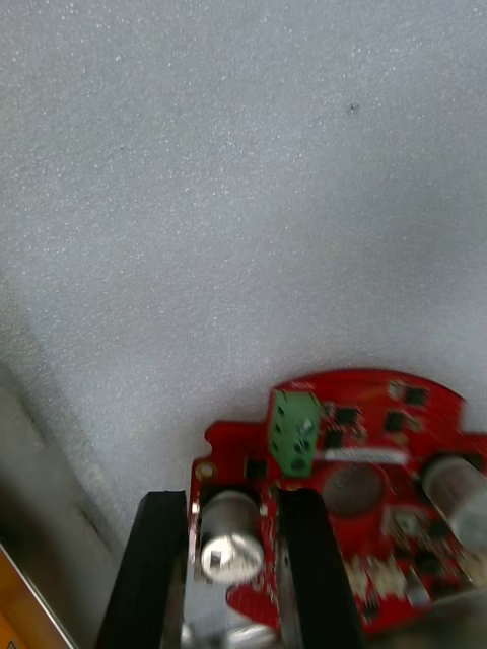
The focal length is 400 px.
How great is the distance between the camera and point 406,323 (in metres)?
0.105

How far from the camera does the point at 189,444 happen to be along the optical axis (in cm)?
11.3

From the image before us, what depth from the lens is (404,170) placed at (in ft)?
0.308

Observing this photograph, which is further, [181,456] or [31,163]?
[181,456]

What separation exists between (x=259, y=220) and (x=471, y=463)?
0.091m

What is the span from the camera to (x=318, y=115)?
90 millimetres

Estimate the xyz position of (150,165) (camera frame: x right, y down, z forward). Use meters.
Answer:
(-0.019, -0.034, 0.092)

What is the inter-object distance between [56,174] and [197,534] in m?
0.100

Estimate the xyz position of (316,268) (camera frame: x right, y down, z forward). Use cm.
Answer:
(2.1, -1.2, 10.0)

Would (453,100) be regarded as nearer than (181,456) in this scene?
Yes

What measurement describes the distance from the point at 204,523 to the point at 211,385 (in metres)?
0.036

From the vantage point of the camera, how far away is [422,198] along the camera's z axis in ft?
0.314

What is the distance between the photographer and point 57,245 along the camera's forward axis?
9.6cm

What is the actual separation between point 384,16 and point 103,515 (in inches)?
5.84

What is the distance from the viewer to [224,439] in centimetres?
10.9

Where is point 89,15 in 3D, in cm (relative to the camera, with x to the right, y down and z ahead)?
(-3.0, -6.3, 8.3)

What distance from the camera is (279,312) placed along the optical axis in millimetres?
103

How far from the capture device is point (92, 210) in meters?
0.094

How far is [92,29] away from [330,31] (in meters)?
0.051

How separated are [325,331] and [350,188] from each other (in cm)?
3.6
